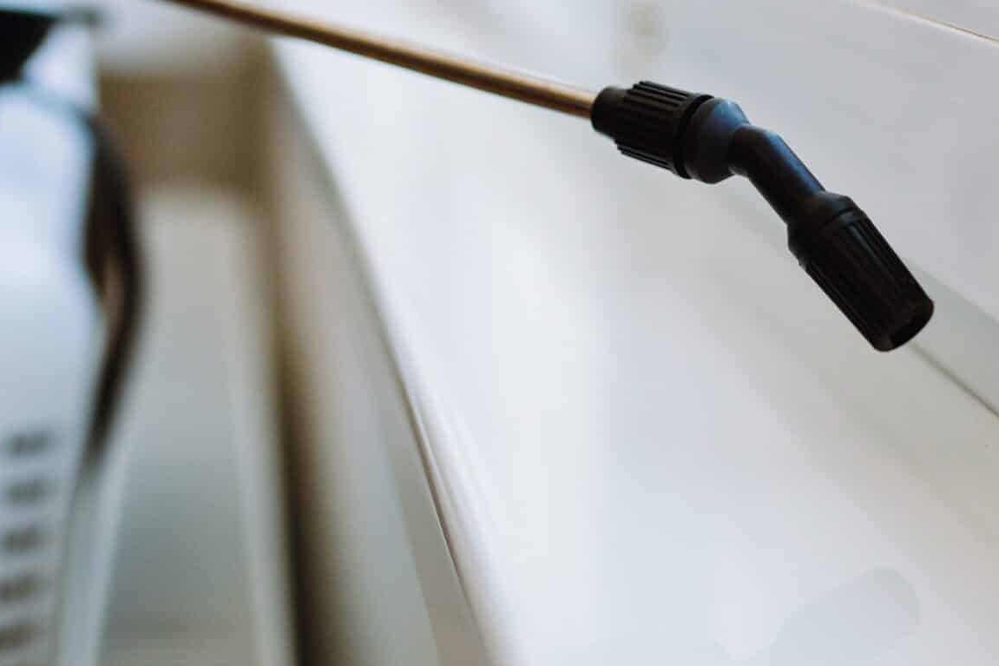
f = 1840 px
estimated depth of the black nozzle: 31.1 centimetres.
